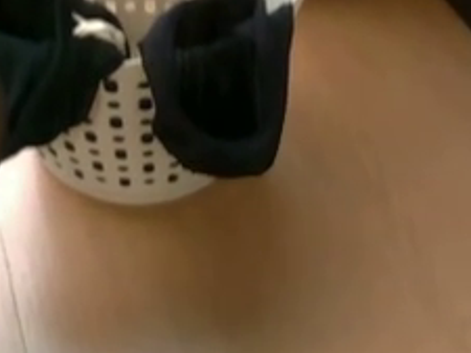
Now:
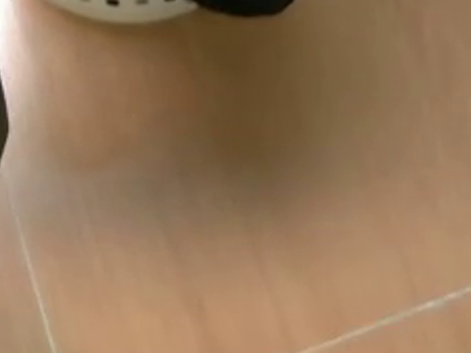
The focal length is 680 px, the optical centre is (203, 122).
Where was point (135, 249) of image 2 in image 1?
out of view
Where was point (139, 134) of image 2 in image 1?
[144, 301]
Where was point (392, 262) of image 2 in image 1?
out of view
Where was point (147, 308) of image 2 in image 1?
out of view
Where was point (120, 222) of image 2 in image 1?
out of view
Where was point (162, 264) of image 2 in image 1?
out of view
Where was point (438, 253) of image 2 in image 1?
out of view
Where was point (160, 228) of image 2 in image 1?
out of view
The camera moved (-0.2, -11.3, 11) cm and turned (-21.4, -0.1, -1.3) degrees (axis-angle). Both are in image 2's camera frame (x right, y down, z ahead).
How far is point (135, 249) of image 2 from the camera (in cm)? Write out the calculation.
In image 1: out of view, so can't triangulate
Depth ≈ 71.1 cm
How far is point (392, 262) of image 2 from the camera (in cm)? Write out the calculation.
In image 1: out of view, so can't triangulate
Depth ≈ 72.8 cm
